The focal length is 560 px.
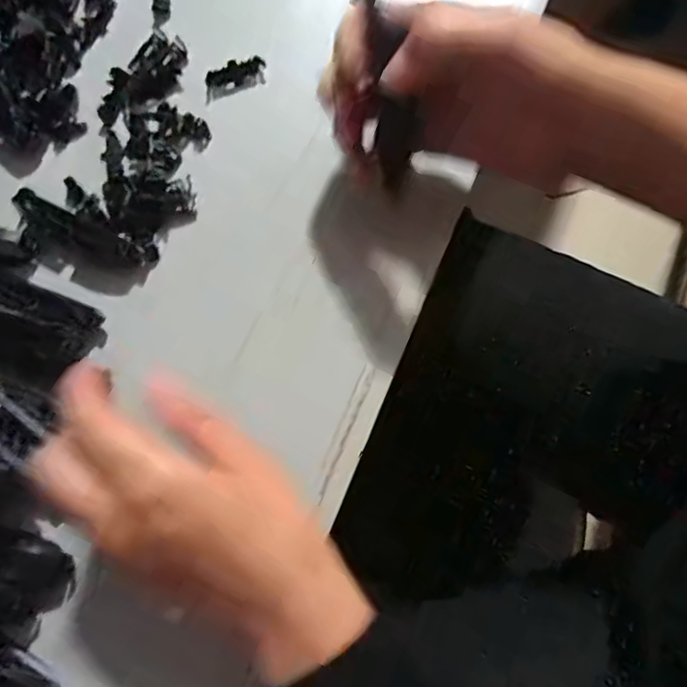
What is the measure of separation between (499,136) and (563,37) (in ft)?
0.145

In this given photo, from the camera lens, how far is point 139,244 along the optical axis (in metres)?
0.310

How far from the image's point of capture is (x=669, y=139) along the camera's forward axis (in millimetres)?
245

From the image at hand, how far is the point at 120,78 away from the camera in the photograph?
12.91 inches

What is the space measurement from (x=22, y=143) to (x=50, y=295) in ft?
0.317

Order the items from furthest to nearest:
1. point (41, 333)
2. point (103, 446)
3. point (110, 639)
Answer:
point (41, 333) > point (110, 639) > point (103, 446)

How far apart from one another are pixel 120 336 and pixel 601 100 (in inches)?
10.19

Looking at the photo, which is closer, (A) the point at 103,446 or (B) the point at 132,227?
(A) the point at 103,446

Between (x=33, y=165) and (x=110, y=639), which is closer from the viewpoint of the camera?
(x=110, y=639)

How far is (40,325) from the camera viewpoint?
30.2cm

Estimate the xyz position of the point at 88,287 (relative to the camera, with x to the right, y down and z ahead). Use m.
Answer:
(-0.141, -0.031, 0.308)

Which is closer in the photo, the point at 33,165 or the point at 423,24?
the point at 423,24

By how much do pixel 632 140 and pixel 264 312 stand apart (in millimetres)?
211

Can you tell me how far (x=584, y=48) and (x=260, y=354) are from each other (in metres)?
0.222

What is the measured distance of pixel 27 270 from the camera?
1.010ft

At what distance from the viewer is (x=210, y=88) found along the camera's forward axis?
1.065ft

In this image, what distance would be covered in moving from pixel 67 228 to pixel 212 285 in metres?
0.085

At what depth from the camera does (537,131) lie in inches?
9.73

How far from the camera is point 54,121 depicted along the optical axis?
1.068 ft

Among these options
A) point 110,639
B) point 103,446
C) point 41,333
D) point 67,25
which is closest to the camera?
point 103,446

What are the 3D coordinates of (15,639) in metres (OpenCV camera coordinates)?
(-0.158, 0.142, 0.269)

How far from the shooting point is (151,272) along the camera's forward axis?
30.9cm

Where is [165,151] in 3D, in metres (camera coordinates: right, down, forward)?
(-0.101, -0.109, 0.314)
